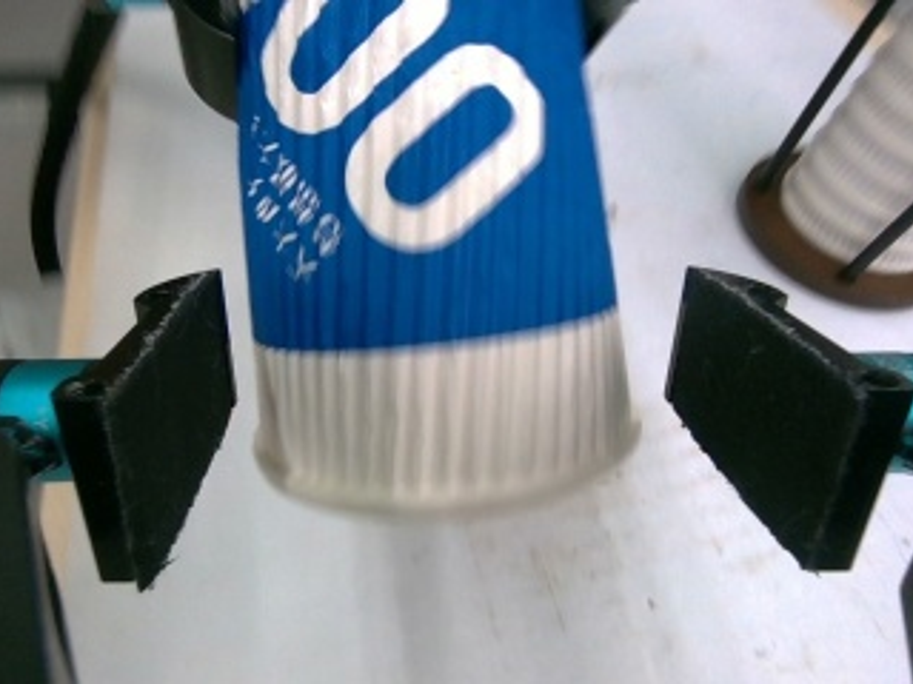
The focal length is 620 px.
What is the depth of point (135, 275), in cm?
28.5
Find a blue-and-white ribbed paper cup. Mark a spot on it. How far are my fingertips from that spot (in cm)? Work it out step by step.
Where the fingertips would meet: at (451, 377), depth ≈ 11.2 cm
Blue-and-white ribbed paper cup: at (437, 320), depth ≈ 10.4 cm
Forward = object depth - fingertip depth = 10.4 - 11.2 = -0.8 cm
Right of the fingertips ≈ -0.3 cm
Down from the fingertips ≈ -1.0 cm
Total distance = √(forward² + right² + down²) = √((-0.8)² + (-0.3)² + (-1.0)²) = 1.3 cm
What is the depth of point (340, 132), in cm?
10.5
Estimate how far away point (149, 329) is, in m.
0.086
